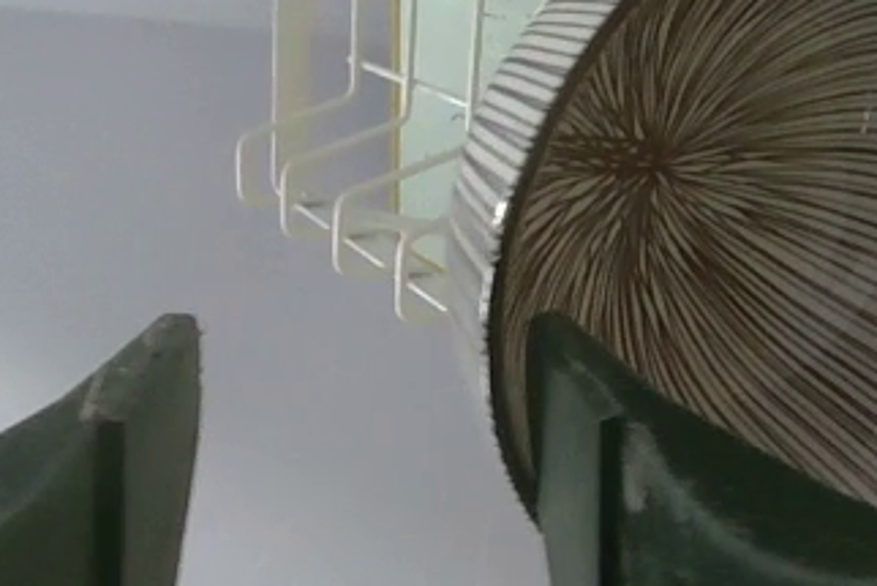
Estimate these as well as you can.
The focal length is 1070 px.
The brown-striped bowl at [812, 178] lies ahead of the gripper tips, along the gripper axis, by four centimetres.
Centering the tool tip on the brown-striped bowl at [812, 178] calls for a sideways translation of eight centimetres right.
